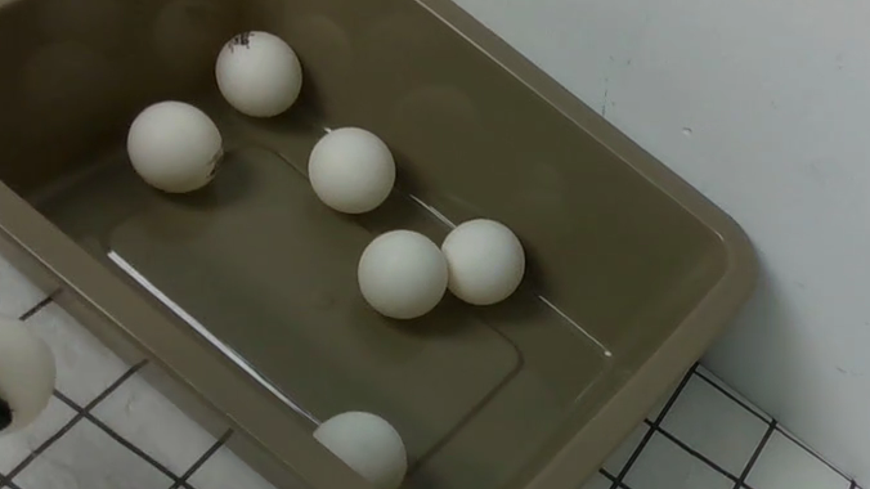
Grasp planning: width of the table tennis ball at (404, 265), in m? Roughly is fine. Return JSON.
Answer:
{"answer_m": 0.04}
